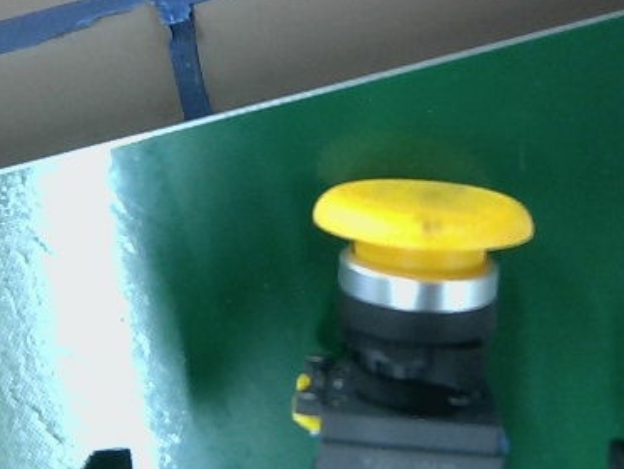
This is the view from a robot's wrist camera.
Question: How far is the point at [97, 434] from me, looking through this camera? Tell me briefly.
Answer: The point at [97, 434] has a depth from the camera of 17.3 cm.

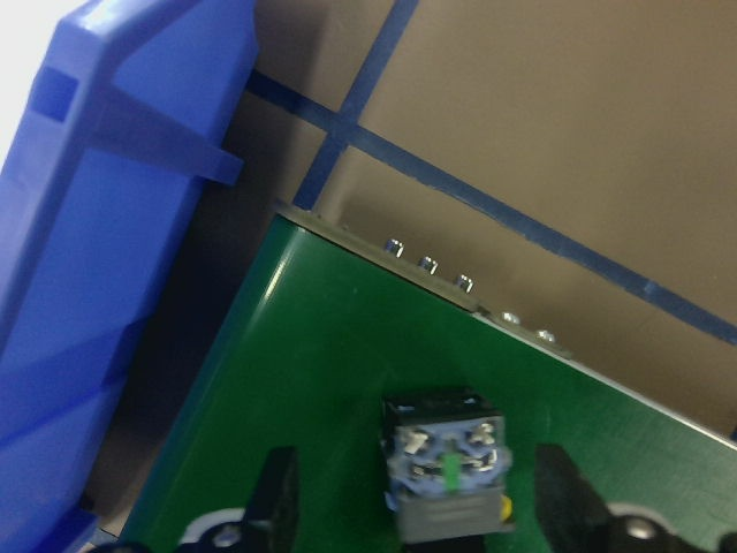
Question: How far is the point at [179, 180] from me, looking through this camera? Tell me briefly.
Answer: The point at [179, 180] has a depth from the camera of 21.0 cm.

